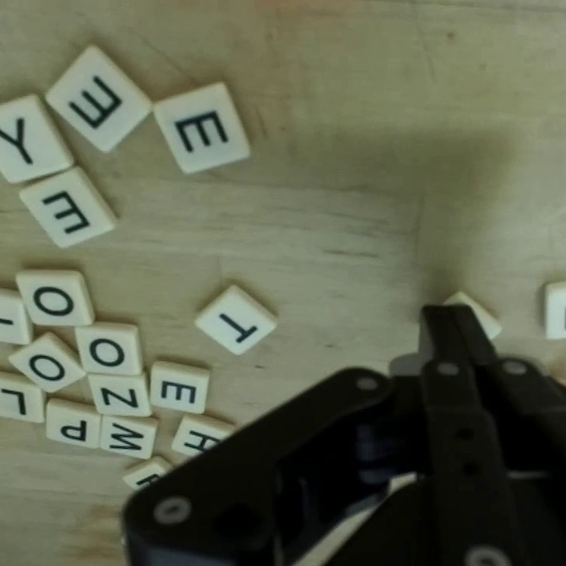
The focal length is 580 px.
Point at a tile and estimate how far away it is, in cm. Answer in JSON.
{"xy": [197, 119], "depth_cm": 13.9}
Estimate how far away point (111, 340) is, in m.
0.180
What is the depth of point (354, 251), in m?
0.164
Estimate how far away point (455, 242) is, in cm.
16.1
